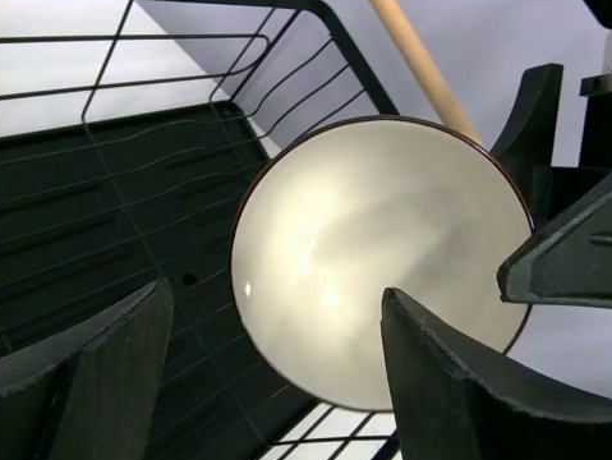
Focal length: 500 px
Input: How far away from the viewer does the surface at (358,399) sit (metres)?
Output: 0.191 m
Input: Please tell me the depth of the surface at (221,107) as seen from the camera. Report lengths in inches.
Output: 20.5 in
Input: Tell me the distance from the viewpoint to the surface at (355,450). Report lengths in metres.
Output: 0.493 m
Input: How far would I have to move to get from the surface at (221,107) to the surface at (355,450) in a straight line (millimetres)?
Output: 374 mm
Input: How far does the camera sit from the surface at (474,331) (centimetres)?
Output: 18.5 cm
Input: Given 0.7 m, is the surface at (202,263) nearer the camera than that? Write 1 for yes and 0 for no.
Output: 1
